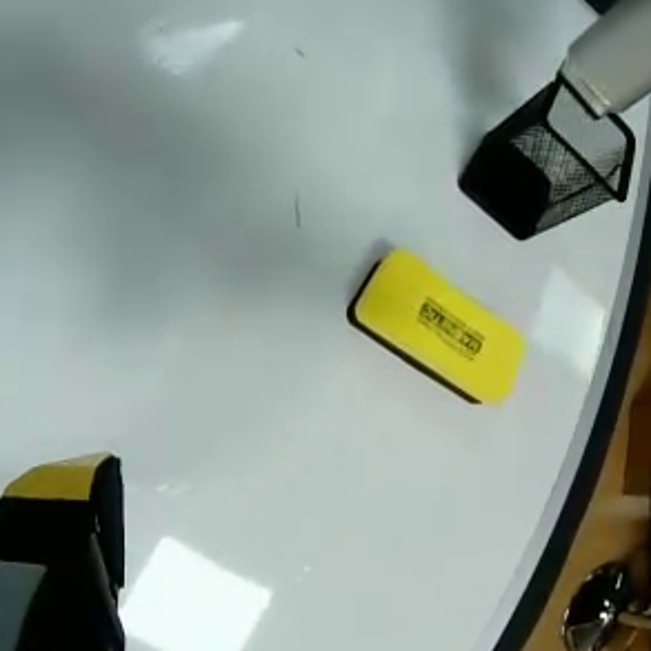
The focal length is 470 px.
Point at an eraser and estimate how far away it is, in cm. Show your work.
Location: (438, 327)
Edges: (416, 368), (466, 294)
Size in pixels = sqrt((466 - 416)**2 + (368 - 294)**2) = 89 px
True size ~ 5.5 cm
Depth = focal length * true size / size in pixels = 470 * 5.5 / 89 = 29.0 cm
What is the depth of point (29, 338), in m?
0.192
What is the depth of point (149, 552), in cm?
18.7
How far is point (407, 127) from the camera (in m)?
0.334
